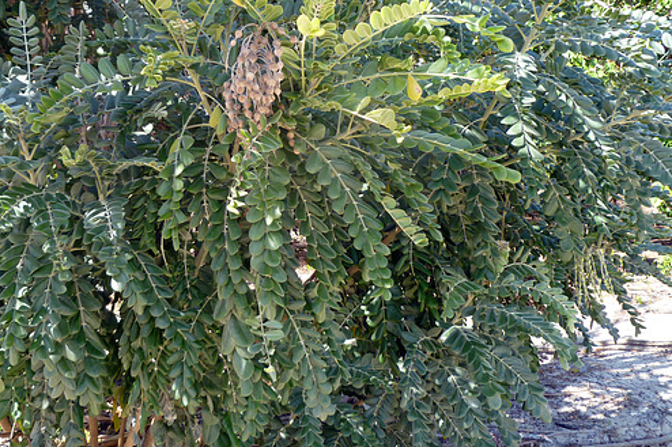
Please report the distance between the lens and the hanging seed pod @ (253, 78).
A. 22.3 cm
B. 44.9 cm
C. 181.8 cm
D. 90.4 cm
D

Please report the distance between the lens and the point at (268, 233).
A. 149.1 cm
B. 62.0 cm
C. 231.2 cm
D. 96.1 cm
D

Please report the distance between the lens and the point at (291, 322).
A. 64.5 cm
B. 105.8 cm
B

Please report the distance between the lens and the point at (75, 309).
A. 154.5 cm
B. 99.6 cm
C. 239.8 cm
B

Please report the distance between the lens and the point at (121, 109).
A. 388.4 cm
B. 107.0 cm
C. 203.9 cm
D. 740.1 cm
B

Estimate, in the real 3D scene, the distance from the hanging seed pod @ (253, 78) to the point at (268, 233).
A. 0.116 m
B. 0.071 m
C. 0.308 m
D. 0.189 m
D

